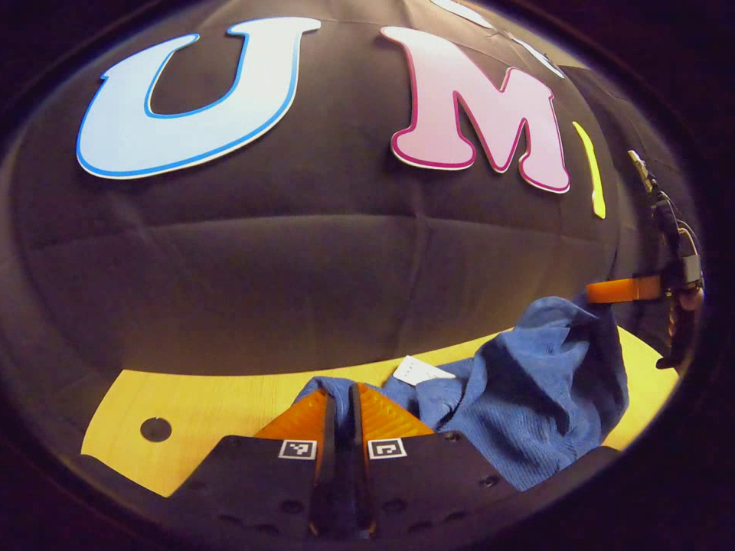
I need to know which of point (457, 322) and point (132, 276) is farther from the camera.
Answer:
point (457, 322)
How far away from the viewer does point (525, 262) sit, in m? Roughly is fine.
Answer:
roughly 0.38m
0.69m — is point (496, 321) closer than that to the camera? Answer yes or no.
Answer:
yes
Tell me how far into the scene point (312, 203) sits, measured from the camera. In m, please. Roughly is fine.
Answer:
roughly 0.23m
